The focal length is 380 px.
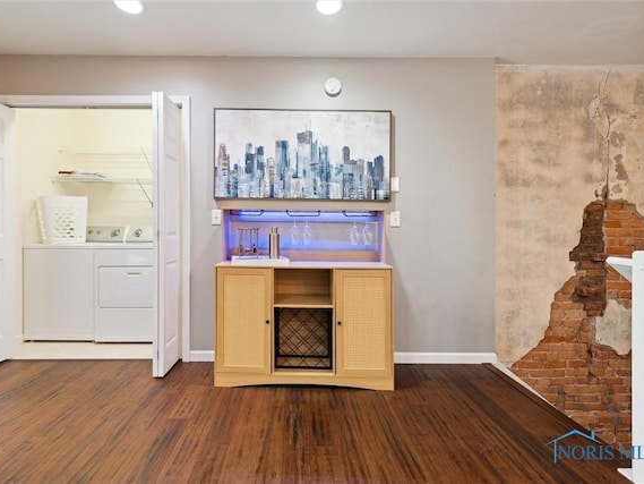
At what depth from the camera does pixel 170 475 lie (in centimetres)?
157

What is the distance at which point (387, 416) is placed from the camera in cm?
214

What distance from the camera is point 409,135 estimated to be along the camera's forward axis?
303 centimetres

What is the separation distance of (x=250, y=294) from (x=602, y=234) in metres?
2.88

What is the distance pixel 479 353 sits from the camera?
10.0 feet

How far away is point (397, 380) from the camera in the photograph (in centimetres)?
267

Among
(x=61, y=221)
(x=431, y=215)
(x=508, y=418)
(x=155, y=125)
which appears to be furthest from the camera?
(x=61, y=221)

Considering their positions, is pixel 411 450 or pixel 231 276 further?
pixel 231 276

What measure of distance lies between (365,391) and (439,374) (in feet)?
2.19

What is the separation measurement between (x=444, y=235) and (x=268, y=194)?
1.43m

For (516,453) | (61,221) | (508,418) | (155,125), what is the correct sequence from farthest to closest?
(61,221) > (155,125) > (508,418) > (516,453)

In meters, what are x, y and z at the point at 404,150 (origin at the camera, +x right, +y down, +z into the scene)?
(0.66, -0.73, 3.03)

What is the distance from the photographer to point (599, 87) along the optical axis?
316 cm

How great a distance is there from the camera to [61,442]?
181 cm

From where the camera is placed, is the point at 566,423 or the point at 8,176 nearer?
the point at 566,423

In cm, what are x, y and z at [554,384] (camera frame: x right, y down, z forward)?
(190, 117, 315)

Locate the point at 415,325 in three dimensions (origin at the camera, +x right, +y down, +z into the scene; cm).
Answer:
(75, 67, 304)

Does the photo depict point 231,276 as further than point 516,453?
Yes

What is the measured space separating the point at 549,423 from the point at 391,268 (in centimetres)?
120

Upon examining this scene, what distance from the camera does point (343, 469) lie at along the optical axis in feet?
5.38

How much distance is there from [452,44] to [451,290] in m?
1.85

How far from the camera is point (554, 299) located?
3168 millimetres

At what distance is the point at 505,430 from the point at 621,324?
6.31ft
